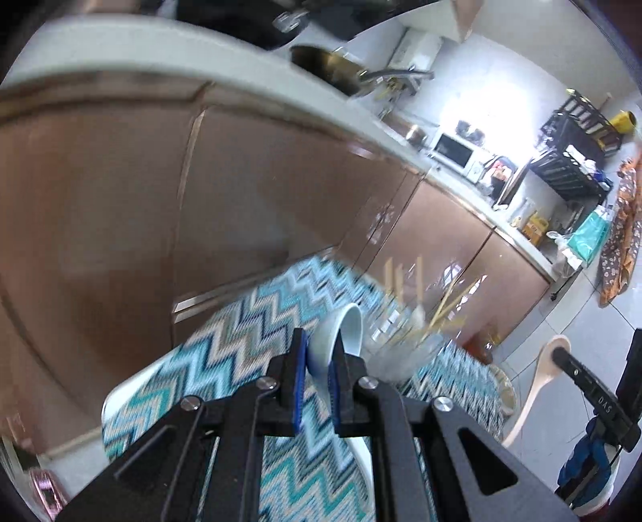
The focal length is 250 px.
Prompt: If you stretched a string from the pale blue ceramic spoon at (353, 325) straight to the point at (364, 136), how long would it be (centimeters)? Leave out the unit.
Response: 46.6

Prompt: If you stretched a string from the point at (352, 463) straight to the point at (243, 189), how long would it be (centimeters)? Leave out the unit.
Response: 39.9

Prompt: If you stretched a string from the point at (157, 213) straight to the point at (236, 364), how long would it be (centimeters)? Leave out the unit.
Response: 21.3

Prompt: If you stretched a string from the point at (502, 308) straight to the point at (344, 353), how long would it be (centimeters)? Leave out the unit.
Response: 133.8

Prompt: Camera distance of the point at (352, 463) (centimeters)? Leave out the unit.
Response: 23.4

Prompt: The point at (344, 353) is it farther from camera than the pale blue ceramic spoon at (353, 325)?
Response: No.

